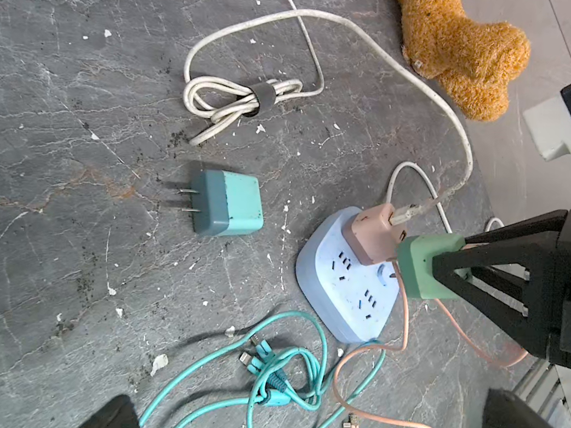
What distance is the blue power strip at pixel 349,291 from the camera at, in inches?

That's 12 inches.

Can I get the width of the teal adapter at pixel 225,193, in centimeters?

Something like 5 centimeters.

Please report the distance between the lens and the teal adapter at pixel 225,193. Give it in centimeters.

Its depth is about 26 centimeters.

